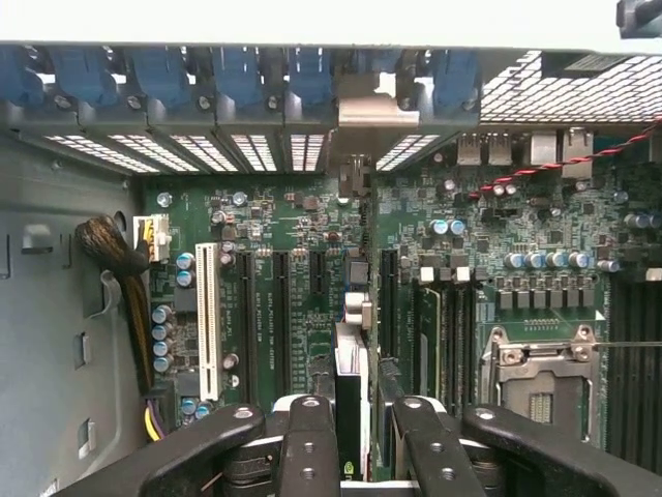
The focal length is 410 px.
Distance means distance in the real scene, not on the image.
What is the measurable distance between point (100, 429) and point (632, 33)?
0.237 meters

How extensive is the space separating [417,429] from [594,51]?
0.094 metres

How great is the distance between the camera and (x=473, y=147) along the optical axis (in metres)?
0.223

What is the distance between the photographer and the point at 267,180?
0.757 ft

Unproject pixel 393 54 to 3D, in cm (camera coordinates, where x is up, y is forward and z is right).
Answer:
(5.7, 11.6, 1.8)

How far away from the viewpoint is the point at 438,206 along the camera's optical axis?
9.39 inches

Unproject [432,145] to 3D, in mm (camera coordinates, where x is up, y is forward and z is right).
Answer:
(42, 158, 40)

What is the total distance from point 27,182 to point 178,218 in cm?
9.1

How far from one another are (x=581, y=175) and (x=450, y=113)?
5.08 inches

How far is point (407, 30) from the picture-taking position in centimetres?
8.3

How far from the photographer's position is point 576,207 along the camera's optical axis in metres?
0.245

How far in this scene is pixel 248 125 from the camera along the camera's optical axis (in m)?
0.127

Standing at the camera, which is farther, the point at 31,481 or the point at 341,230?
the point at 341,230

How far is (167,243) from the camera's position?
0.721 feet

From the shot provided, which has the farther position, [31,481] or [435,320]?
[435,320]

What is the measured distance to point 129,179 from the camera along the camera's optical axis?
0.219m

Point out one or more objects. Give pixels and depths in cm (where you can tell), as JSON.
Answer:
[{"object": "processor socket", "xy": [543, 378], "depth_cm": 24.5}, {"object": "gpu", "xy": [351, 367]}, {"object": "silver bracket", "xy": [378, 115], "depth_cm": 12.1}]

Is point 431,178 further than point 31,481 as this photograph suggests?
Yes
